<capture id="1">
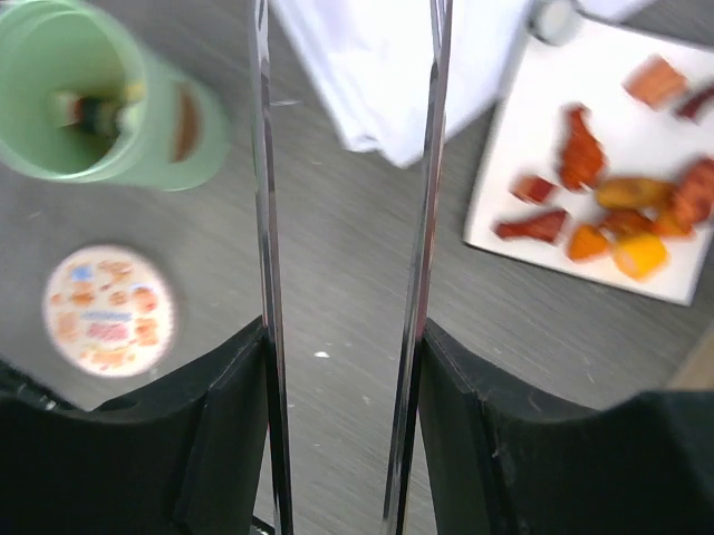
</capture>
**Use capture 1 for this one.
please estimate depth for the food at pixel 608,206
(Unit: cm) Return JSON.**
{"estimate_cm": 38.2}

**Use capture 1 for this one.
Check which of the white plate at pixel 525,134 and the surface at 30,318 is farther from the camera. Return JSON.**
{"estimate": "surface at 30,318"}

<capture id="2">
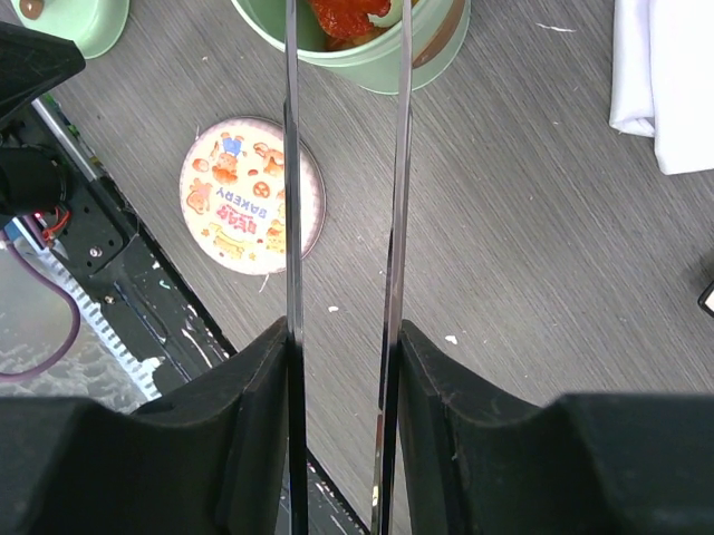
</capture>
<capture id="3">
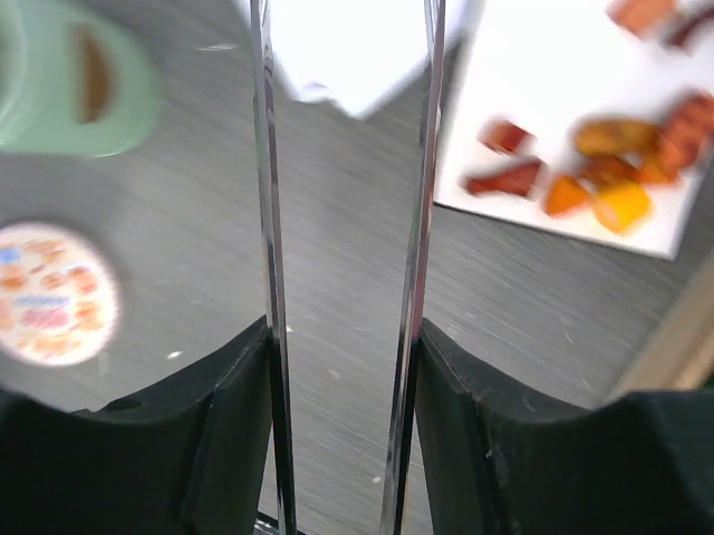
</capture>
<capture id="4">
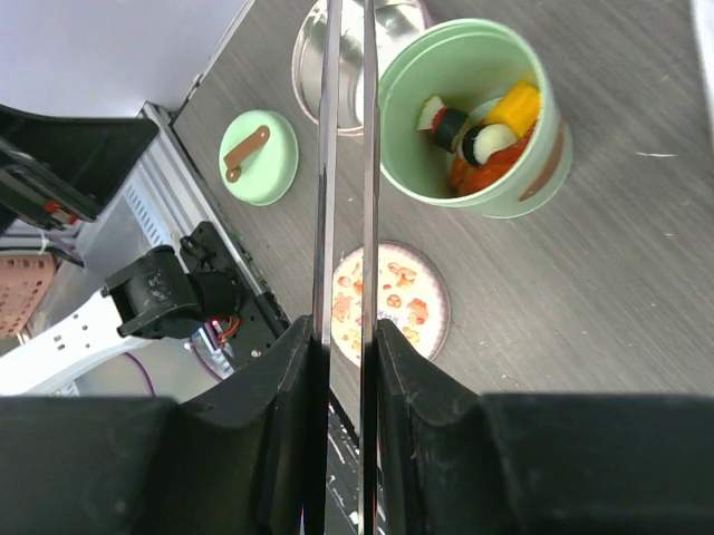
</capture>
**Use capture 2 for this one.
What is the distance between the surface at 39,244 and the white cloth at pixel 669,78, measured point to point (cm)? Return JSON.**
{"estimate_cm": 57.6}

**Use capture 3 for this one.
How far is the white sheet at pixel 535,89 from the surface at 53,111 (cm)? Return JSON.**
{"estimate_cm": 33.0}

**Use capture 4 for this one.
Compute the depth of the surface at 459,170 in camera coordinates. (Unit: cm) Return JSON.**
{"estimate_cm": 37.9}

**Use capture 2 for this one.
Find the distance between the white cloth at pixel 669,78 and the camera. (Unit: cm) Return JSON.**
{"estimate_cm": 26.9}

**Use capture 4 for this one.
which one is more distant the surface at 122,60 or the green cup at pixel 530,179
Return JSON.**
{"estimate": "surface at 122,60"}

